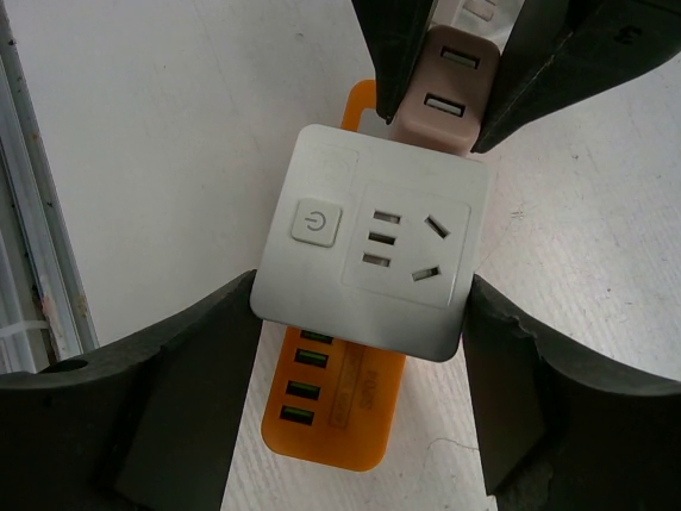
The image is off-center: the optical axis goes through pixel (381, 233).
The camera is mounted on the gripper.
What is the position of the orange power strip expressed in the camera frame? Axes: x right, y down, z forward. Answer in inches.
(-0.7, 2.4, 6.3)
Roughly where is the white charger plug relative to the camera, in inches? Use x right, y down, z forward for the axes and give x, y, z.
(-0.1, 0.3, 5.1)
